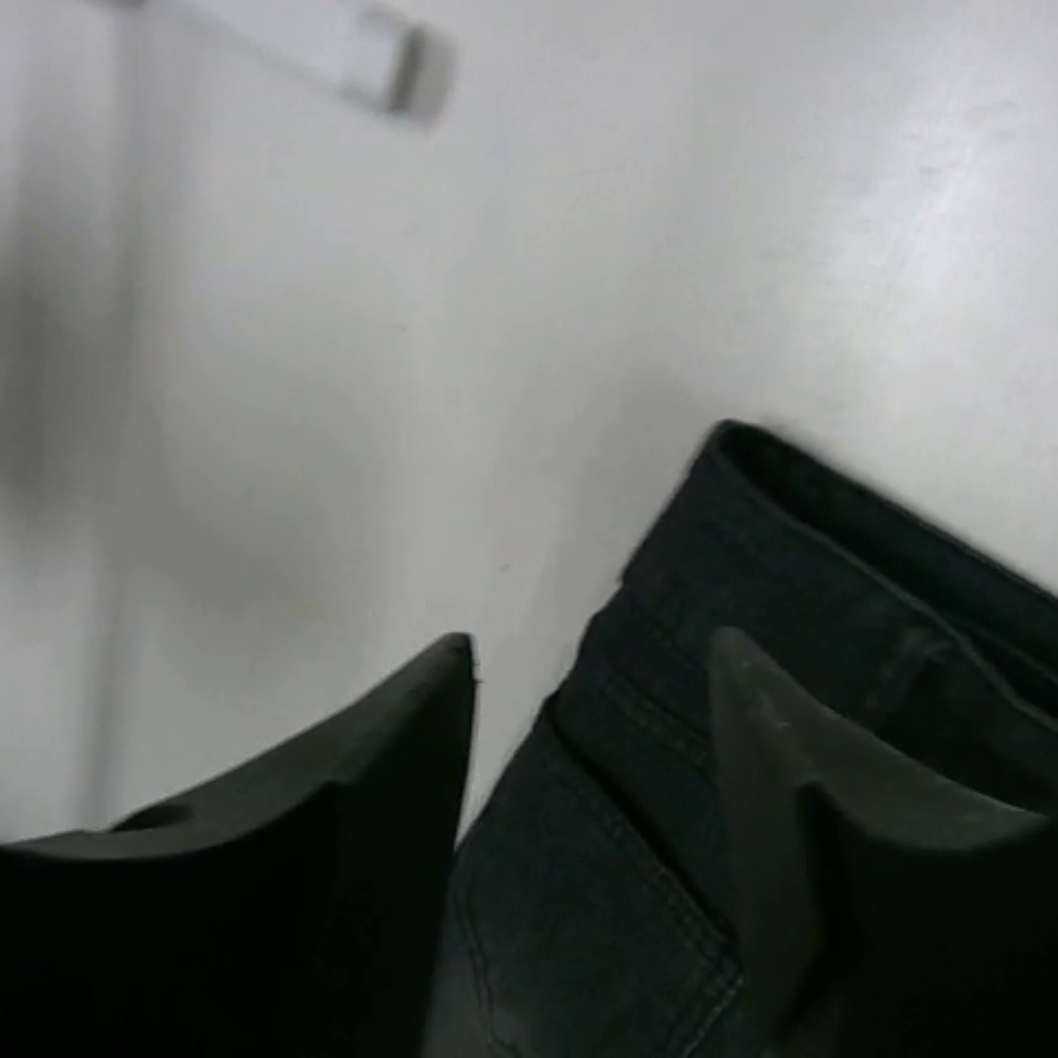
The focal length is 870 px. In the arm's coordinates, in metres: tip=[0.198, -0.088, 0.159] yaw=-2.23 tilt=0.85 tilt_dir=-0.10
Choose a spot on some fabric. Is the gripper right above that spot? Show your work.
Fabric: at (587, 931)
Going straight down, the gripper lands at: (804, 543)
Offset right in the image ~ -0.071 m
Offset up in the image ~ -0.139 m
Image right, in the arm's axes = (cos(yaw), sin(yaw)) = (cos(-2.23), sin(-2.23)) = (-0.612, -0.790)
Image up, in the arm's axes = (-sin(yaw), cos(yaw)) = (0.790, -0.612)
Move = offset right * image right + offset up * image up = -0.071 * (-0.612, -0.790) + (-0.139) * (0.790, -0.612) = (-0.066, 0.141) m
Target = tip + move = (0.198, -0.088) + (-0.066, 0.141) = (0.132, 0.053) m
Length of the move = sqrt((-0.066)**2 + 0.141**2) = 0.156 m
Lined up (within 0.02 m)? 0.156 >= 0.02, so no
